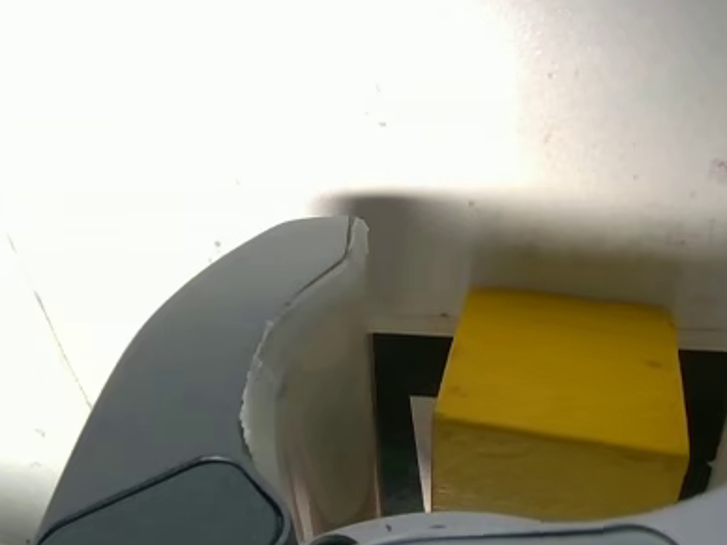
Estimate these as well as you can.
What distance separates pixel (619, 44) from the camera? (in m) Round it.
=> 0.12 metres
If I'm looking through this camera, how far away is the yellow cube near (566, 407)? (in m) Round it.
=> 0.12 metres
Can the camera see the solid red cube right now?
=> no
